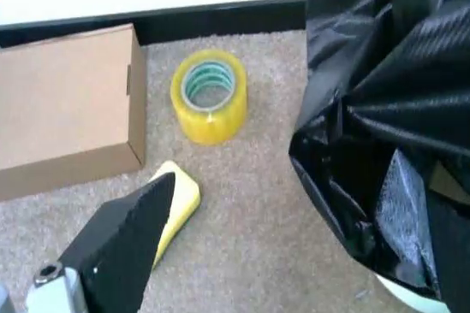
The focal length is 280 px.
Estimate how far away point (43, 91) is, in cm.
40.9
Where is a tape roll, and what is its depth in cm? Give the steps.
Location: (209, 125)
Endpoints: (170, 97), (246, 97)
Size in pixels = 246 − 170 = 76 px
Actual size ≈ 12.1 cm
Depth = focal length × actual size ÷ size in pixels = 280 × 12.1 ÷ 76 = 44.6 cm
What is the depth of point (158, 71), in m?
0.510
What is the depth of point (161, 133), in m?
0.462
